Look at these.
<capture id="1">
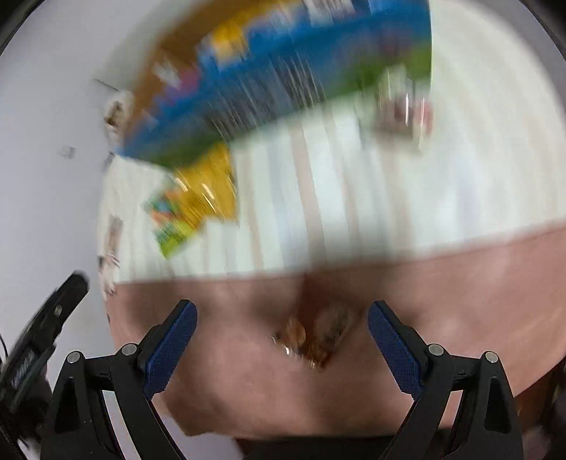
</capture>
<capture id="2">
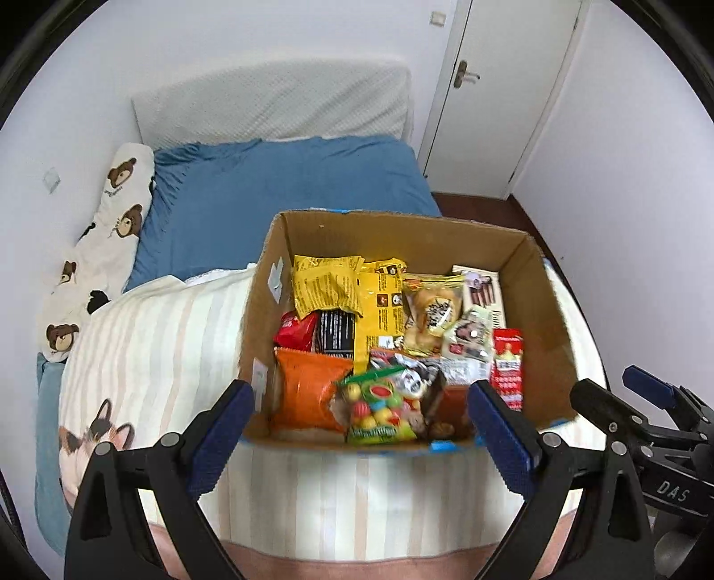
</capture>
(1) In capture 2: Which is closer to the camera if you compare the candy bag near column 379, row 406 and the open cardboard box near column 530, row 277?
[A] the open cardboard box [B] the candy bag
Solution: B
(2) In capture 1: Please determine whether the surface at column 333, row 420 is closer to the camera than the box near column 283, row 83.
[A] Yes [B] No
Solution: B
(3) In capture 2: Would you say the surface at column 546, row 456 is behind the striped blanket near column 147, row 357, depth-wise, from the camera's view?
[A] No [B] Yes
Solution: A
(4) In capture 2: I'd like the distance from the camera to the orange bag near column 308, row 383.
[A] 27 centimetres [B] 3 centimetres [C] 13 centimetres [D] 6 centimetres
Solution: A
